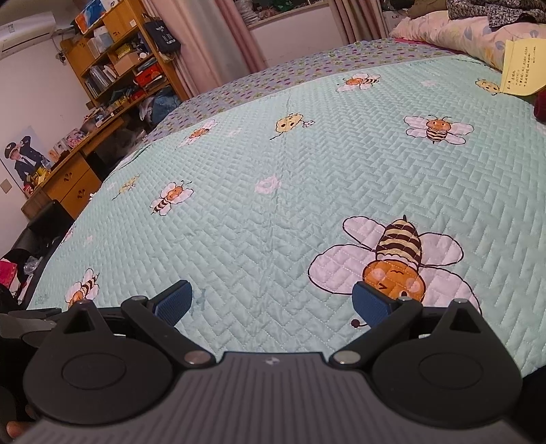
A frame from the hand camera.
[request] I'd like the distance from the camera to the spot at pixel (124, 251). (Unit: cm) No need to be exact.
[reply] around 48 cm
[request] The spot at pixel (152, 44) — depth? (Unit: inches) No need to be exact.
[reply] around 68 in
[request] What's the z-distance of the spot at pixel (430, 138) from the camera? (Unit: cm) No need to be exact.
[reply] around 37 cm
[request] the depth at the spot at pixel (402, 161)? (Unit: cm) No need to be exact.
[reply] around 36 cm
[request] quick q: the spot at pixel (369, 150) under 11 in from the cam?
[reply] no
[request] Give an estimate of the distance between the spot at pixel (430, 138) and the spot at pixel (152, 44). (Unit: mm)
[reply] around 2442 mm
